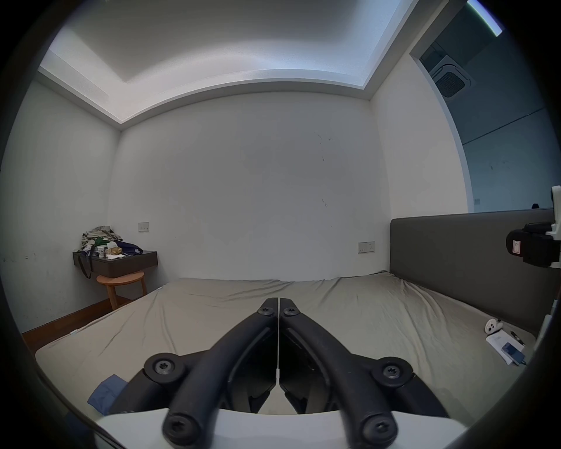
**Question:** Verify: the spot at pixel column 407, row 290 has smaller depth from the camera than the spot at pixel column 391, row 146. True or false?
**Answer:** true

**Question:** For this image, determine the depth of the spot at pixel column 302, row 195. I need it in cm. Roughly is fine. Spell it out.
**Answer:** one hundred thirty-seven centimetres

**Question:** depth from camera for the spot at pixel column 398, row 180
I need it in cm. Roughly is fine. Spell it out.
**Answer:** one hundred twenty-one centimetres

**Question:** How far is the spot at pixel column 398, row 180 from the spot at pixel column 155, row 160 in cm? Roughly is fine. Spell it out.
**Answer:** two hundred forty-three centimetres

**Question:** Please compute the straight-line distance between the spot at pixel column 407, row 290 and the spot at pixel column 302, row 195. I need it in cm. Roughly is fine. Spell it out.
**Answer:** one hundred ten centimetres

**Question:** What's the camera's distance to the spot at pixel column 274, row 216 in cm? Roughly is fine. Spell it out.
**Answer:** one hundred thirty-seven centimetres

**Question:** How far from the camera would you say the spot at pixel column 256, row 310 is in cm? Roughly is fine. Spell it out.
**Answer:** eighty-five centimetres

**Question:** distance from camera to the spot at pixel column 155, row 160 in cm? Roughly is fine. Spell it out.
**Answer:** one hundred thirty-seven centimetres

